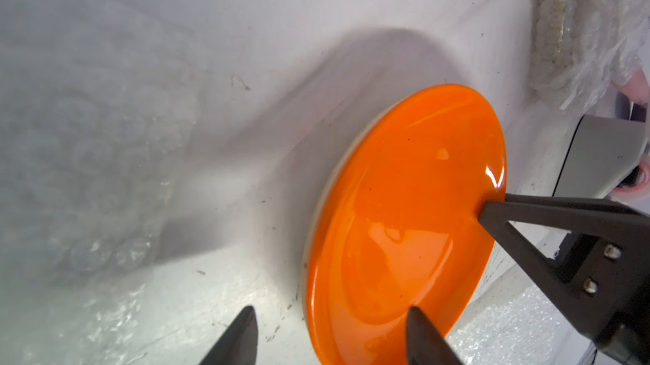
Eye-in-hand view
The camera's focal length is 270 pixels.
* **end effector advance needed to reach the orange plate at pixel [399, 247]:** 0.05 m
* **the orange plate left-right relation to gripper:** right
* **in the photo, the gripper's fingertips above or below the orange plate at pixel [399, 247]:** below
